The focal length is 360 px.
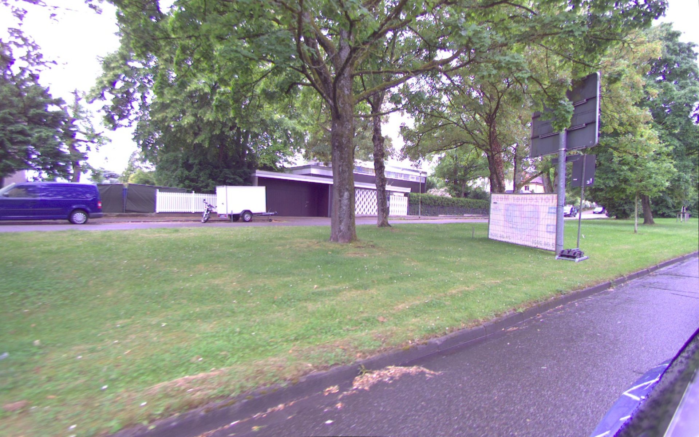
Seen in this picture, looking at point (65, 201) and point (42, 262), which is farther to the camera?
point (65, 201)

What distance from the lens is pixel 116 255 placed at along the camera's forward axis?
25.4 feet

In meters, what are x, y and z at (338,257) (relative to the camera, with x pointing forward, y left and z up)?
(8.45, 0.15, -0.98)

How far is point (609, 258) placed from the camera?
10.4m

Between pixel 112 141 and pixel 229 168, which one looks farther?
pixel 112 141

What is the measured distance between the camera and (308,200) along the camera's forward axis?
108 feet

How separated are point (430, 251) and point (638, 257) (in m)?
6.31

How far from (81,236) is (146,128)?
15.3 m

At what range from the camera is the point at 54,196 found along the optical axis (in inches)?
606

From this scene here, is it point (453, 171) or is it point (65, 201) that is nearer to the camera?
point (65, 201)

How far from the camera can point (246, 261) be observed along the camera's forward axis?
7.55m

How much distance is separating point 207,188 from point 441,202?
2931 cm

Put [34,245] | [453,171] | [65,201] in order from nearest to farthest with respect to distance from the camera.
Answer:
[34,245], [65,201], [453,171]

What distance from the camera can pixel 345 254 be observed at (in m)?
8.83

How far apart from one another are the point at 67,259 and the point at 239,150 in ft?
70.8

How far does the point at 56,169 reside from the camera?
19.7 m

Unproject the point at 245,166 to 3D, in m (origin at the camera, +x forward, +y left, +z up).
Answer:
(27.95, 7.64, 3.54)

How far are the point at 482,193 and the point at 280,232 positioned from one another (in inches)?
1884

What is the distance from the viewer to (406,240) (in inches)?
491

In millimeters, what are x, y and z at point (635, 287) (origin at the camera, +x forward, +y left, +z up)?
(7658, -6152, -1485)

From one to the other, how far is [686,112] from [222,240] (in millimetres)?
32512

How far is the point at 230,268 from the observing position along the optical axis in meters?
7.04

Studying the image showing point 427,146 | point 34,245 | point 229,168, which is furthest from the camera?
point 229,168
